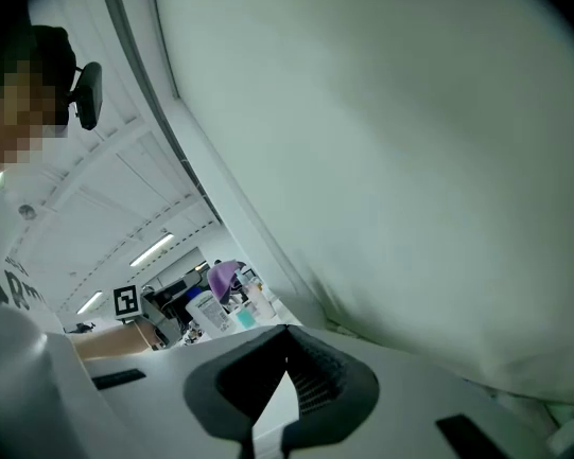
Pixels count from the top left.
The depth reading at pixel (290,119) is 26.3 centimeters.
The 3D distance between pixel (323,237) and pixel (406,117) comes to 32.1 centimeters.
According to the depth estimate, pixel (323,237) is 41.0 centimeters from the camera.
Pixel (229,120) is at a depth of 48.1 centimeters.
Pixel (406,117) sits 11.9 centimeters from the camera.
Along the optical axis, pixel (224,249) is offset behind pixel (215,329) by 433.6 centimeters.
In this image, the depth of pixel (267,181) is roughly 51.7 centimeters.
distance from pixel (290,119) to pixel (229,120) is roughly 34.2 centimeters
